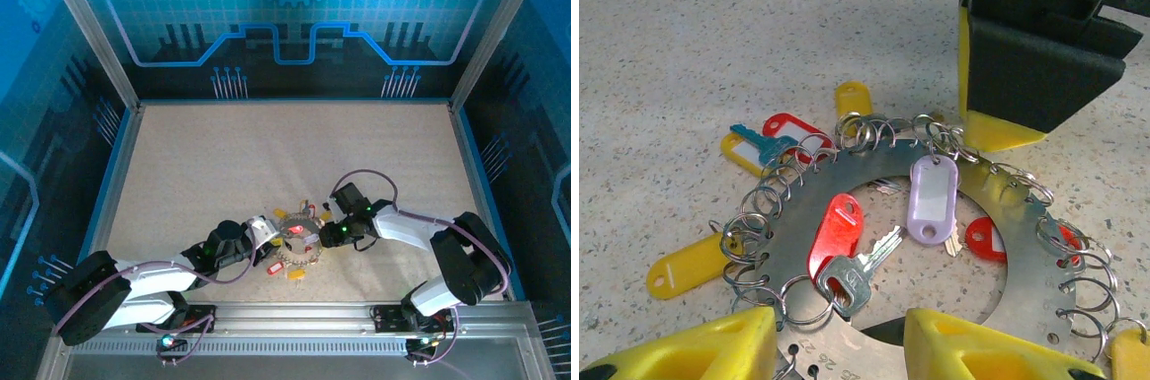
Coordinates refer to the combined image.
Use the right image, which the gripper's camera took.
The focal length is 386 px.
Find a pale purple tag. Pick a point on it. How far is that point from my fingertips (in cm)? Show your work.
Where the fingertips would meet: pixel (838, 328), depth: about 9.3 cm
Pale purple tag: pixel (933, 199), depth: about 18.7 cm
Forward = object depth - fingertip depth = 18.7 - 9.3 = 9.4 cm
Right of the fingertips: about 4.7 cm
Down from the fingertips: about -2.8 cm
Total distance = sqrt(forward^2 + right^2 + down^2) = sqrt(9.4^2 + 4.7^2 + (-2.8)^2) = 10.9 cm
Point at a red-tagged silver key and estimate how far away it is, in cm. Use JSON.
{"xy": [849, 281], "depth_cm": 16.6}
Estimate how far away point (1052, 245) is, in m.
0.169
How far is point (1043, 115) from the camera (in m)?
0.156
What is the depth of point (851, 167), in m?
0.206
